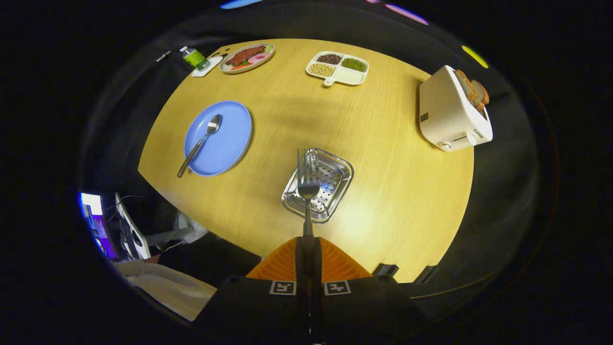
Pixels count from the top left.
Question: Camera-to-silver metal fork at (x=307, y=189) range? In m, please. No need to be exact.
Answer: In camera coordinates, the silver metal fork at (x=307, y=189) has a depth of 0.18 metres.

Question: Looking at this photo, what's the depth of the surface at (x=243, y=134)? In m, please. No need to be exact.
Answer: Measured from the camera, the surface at (x=243, y=134) is 0.31 metres away.

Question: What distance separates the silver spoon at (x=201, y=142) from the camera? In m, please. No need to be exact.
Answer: Seen from the camera, the silver spoon at (x=201, y=142) lies at a depth of 0.31 metres.

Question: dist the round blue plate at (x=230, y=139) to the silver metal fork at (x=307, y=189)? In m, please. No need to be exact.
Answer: The real-world distance between the round blue plate at (x=230, y=139) and the silver metal fork at (x=307, y=189) is approximately 0.25 metres.

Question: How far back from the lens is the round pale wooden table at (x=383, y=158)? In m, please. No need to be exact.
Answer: The round pale wooden table at (x=383, y=158) is at a depth of 0.29 metres.

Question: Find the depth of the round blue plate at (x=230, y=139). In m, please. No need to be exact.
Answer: The round blue plate at (x=230, y=139) has a depth from the camera of 0.31 metres.

